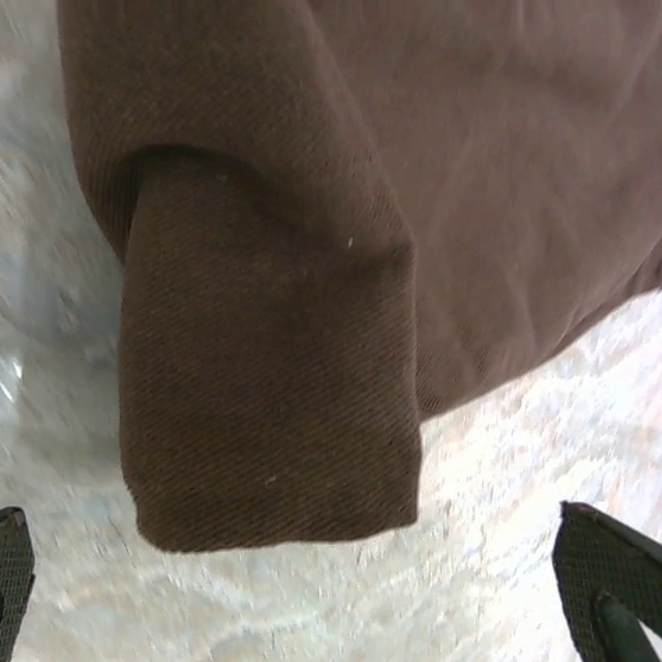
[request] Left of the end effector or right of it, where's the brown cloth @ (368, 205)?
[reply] Right
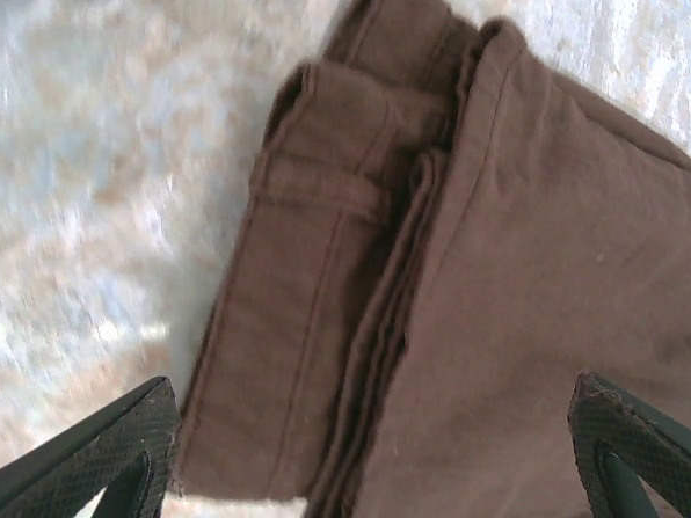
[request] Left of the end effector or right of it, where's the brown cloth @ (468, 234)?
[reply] Right
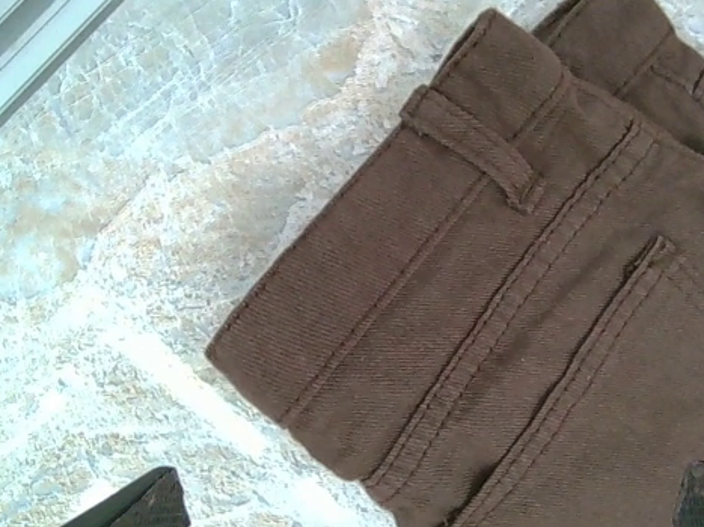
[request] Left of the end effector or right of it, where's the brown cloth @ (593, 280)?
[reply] Right
